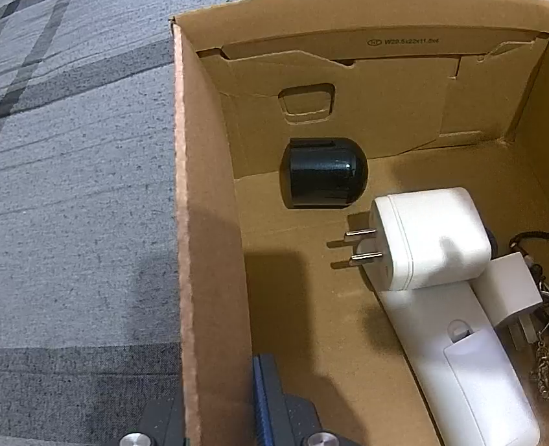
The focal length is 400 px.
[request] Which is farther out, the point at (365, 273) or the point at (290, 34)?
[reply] point at (365, 273)
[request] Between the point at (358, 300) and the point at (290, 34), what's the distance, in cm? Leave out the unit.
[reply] 13
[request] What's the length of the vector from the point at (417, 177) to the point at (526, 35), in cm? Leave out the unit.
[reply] 12
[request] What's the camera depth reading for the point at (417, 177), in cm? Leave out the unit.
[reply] 24
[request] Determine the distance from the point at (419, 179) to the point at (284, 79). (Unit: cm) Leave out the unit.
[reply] 10
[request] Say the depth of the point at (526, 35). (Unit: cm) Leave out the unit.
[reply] 18
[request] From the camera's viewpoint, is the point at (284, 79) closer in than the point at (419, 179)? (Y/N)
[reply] Y
